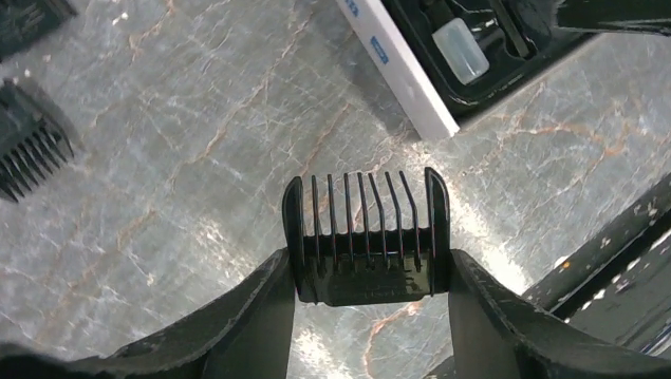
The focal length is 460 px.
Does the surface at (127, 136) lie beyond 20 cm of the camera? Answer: yes
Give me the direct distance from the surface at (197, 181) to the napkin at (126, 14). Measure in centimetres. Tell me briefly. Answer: No napkin in view, so I can't say.
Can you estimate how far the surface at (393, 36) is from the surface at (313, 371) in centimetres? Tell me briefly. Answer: 20.8 cm
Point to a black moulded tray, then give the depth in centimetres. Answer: (433, 50), 23.2 cm
